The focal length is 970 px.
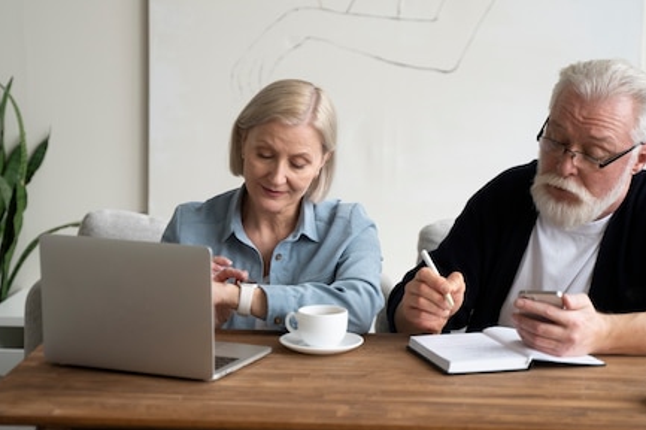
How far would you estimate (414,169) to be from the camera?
354 cm

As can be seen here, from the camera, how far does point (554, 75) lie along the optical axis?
3.46m

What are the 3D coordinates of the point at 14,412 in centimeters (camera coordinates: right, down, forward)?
(-45, 29, 144)

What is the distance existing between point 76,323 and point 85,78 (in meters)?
2.11

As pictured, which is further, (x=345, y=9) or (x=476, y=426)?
(x=345, y=9)

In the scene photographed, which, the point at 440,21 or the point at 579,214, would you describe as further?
the point at 440,21

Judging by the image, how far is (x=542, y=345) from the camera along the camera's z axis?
173cm

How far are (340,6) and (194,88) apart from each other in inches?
24.1

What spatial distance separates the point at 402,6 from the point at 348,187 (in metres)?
0.68

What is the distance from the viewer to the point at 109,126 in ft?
11.9

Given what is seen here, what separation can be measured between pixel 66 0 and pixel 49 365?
220cm

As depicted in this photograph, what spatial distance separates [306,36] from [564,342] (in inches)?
80.6

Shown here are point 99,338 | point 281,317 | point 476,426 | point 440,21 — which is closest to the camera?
point 476,426

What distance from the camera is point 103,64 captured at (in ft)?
11.8

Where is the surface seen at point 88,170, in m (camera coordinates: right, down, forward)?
(-0.88, -0.17, 3.64)

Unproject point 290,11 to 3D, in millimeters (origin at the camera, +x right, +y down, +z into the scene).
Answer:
(-119, -739, 3494)

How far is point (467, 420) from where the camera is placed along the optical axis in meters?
1.42

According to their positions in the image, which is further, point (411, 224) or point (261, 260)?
point (411, 224)

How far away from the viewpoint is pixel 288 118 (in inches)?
82.5

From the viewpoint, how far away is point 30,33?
3.60 meters

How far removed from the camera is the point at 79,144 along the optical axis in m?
3.63

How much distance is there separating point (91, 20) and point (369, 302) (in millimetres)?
2002

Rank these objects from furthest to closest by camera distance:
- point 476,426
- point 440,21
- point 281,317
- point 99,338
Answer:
point 440,21, point 281,317, point 99,338, point 476,426
